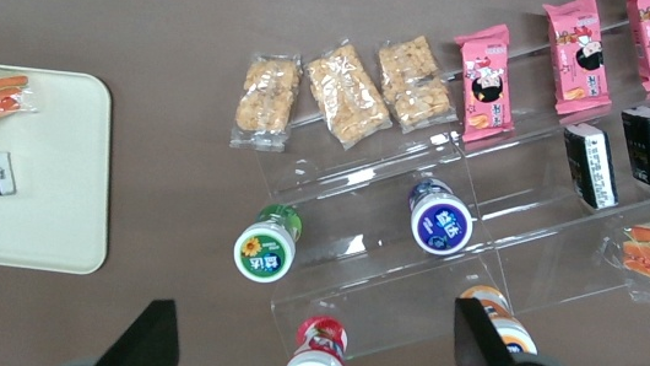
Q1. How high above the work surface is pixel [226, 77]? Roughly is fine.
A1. roughly 0mm

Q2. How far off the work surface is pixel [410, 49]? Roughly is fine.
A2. roughly 26mm

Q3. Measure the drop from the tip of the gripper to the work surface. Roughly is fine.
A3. roughly 441mm

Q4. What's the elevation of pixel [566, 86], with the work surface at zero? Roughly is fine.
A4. roughly 64mm

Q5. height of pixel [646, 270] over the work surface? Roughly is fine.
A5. roughly 167mm

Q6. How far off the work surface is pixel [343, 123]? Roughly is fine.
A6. roughly 42mm

